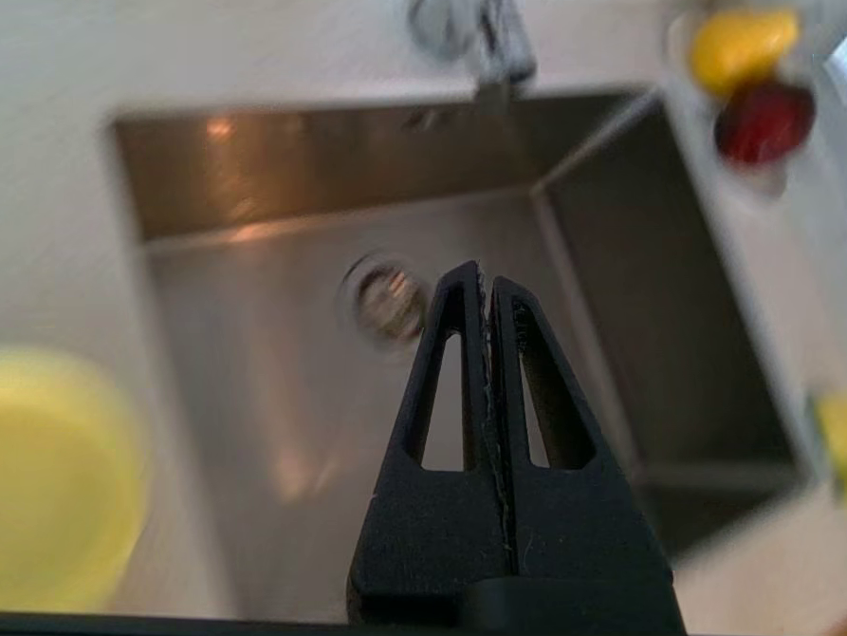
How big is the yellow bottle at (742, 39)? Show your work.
Actual size ≈ 7.2 cm
Edges: (727, 10), (762, 78)
Apparent size = √((762 - 727)² + (78 - 10)²) = 76 px
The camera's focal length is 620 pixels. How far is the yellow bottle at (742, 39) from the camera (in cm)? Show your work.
Depth = focal length · actual size / apparent size = 620 · 7.2 / 76 = 58.7 cm
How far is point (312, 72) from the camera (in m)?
0.402
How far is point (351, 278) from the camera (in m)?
0.609
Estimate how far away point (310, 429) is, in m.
0.540
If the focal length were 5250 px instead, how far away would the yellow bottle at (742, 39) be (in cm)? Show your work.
Depth = focal length · actual size / apparent size = 5250 · 7.2 / 76 = 497.4 cm
